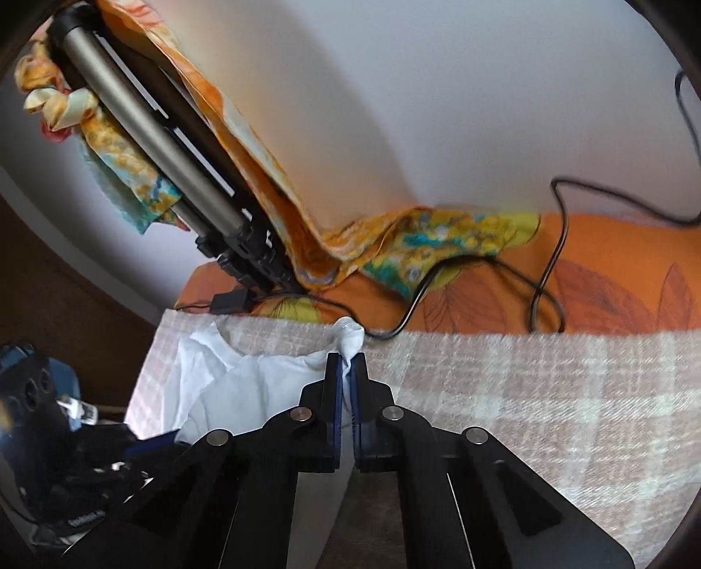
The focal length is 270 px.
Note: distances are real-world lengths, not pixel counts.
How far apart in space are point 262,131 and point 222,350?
0.173 m

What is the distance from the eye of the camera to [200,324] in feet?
0.896

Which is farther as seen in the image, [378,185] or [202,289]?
[202,289]

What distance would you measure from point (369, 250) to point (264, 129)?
10.6 cm

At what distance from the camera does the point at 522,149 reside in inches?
3.95

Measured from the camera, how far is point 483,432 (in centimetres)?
6.2

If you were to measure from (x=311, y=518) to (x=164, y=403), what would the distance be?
192 mm

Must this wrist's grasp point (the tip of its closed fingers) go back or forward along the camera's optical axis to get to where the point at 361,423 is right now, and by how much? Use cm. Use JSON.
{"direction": "back", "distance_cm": 5.6}

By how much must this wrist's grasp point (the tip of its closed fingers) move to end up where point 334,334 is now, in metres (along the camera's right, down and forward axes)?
(-0.008, -0.011, 0.027)

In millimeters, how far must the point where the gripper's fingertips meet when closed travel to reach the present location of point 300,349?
49

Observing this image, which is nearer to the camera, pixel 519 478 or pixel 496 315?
pixel 519 478

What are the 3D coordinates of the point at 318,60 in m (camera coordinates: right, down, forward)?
(-0.014, -0.113, 0.097)

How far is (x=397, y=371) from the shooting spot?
12.6cm

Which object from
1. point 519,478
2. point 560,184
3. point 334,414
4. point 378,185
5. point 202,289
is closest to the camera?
point 519,478

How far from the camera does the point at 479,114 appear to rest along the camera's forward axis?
0.316ft

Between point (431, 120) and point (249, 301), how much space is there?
0.198 metres

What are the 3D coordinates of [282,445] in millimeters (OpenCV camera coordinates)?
(-17, 41, 62)

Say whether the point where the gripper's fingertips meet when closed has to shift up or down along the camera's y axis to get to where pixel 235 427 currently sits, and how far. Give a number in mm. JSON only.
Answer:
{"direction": "down", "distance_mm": 45}

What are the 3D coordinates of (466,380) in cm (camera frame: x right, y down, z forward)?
(5.3, 4.0, 10.6)

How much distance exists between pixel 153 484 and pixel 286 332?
14.4 cm

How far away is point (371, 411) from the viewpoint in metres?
0.078

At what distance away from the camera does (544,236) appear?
12.0 cm

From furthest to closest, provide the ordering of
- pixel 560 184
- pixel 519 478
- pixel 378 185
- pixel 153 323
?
pixel 153 323 → pixel 378 185 → pixel 560 184 → pixel 519 478

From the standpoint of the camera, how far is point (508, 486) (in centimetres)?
4.6

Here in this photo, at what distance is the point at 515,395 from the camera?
0.090 metres

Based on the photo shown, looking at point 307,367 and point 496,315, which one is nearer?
point 496,315

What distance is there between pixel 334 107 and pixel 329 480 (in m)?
0.190
